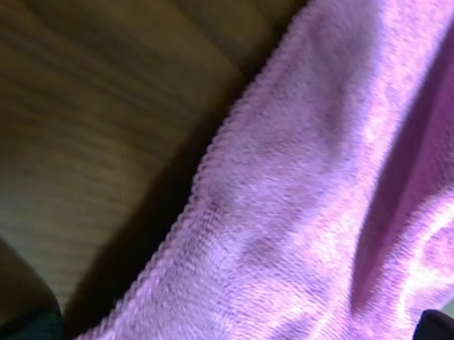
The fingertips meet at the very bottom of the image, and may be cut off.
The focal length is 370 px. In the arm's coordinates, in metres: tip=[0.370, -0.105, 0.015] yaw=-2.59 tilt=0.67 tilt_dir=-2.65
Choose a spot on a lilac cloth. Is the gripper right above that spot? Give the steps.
Lilac cloth: pixel (394, 179)
Where the gripper would land: (173, 271)
Gap right in the image ~ 0.107 m
Gap up in the image ~ 0.004 m
Image right, in the arm's axes = (cos(yaw), sin(yaw)) = (cos(-2.59), sin(-2.59)) = (-0.852, -0.524)
Image up, in the arm's axes = (-sin(yaw), cos(yaw)) = (0.524, -0.852)
Move = gap right * image right + gap up * image up = 0.107 * (-0.852, -0.524) + 0.004 * (0.524, -0.852) = (-0.089, -0.059) m
Target = tip + move = (0.370, -0.105) + (-0.089, -0.059) = (0.281, -0.164) m
Length of the move = sqrt((-0.089)**2 + (-0.059)**2) = 0.107 m
Lined up (within 0.02 m)? 0.107 >= 0.02, so no
